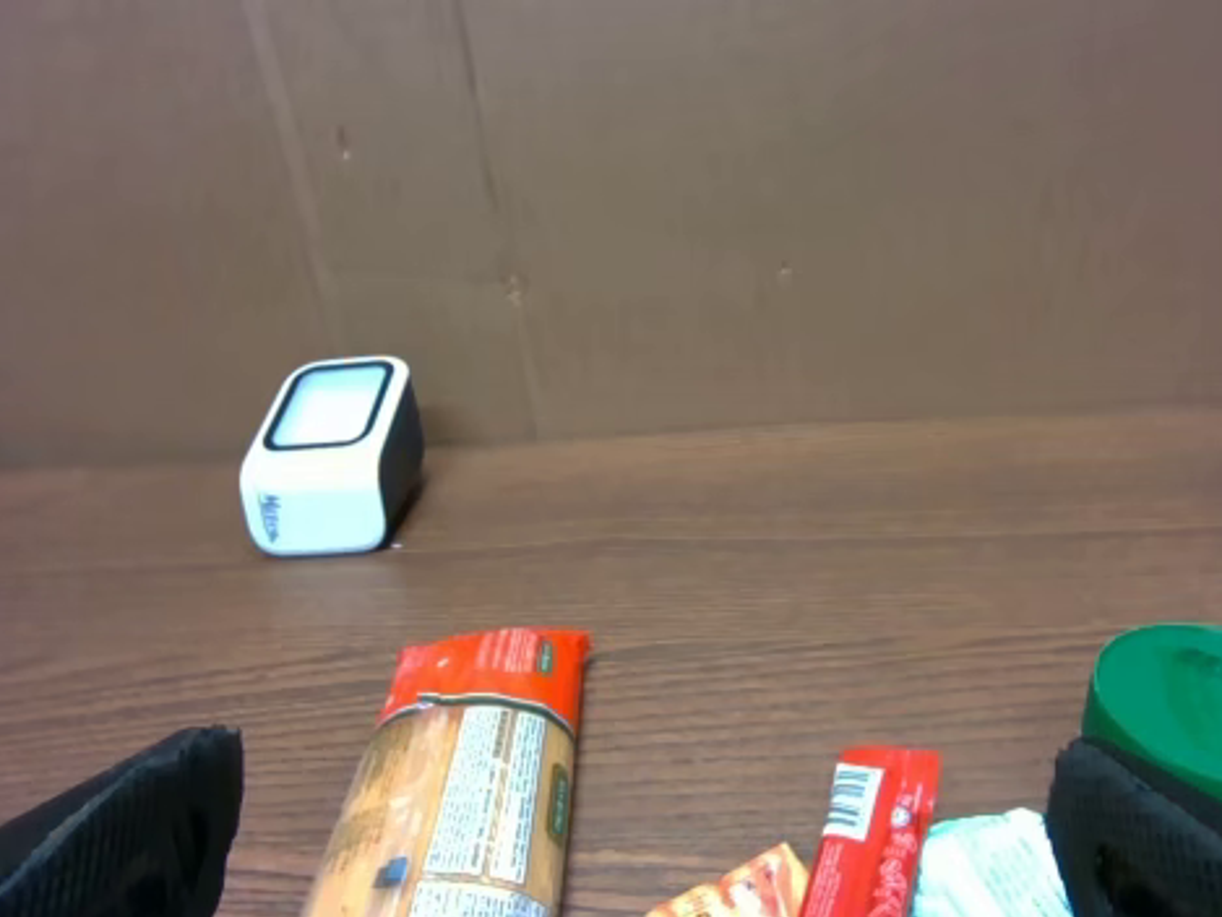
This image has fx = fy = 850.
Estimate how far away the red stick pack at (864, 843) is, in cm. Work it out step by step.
True size ≈ 2.9 cm
Edges: (820, 833), (917, 856)
Apparent size = sqrt((917 - 820)^2 + (856 - 833)^2) = 100 px
Depth = focal length * true size / apparent size = 850 * 2.9 / 100 = 24.6 cm
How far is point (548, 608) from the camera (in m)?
0.450
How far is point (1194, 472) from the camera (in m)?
0.503
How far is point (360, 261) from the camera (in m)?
0.618
